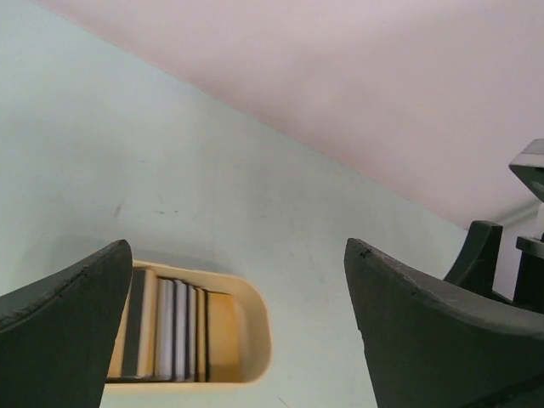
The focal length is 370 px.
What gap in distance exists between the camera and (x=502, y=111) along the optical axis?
63.8 cm

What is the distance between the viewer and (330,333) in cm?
45.9

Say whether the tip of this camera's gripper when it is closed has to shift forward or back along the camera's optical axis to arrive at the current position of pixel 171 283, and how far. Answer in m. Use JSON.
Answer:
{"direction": "forward", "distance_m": 0.176}

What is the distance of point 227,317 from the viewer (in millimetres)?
366

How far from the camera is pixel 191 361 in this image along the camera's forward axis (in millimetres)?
303

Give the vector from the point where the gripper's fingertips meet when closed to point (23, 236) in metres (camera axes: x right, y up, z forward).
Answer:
(-0.203, -0.010, 0.151)

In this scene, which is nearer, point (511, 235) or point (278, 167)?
point (278, 167)

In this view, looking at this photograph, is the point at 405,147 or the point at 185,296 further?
the point at 405,147

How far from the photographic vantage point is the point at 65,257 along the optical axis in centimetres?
31.3

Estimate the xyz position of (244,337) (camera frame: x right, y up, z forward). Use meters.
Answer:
(-0.028, -0.133, 0.362)

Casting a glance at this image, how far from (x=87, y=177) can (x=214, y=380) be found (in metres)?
0.24

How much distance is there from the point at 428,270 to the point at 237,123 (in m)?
0.43

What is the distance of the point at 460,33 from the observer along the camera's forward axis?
521 mm

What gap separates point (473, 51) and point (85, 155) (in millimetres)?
541

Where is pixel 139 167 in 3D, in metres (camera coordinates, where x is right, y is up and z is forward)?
(-0.155, 0.042, 0.415)

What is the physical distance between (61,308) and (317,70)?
0.53m

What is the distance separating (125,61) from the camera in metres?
0.49

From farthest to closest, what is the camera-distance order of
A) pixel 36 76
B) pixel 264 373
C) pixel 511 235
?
pixel 511 235
pixel 36 76
pixel 264 373

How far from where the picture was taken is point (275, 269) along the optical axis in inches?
18.17

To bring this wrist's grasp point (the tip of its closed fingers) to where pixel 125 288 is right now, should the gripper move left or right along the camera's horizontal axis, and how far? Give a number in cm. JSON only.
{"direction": "left", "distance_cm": 4.2}

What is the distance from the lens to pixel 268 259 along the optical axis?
1.519ft

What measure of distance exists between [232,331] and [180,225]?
130 mm

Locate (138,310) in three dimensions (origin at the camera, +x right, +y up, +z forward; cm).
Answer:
(-10.8, -8.6, 28.5)

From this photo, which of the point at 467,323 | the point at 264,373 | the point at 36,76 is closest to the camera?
the point at 467,323

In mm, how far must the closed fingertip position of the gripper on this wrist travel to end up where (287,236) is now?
361

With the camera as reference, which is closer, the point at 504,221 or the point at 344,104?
the point at 344,104

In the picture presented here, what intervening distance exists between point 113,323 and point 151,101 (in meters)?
0.42
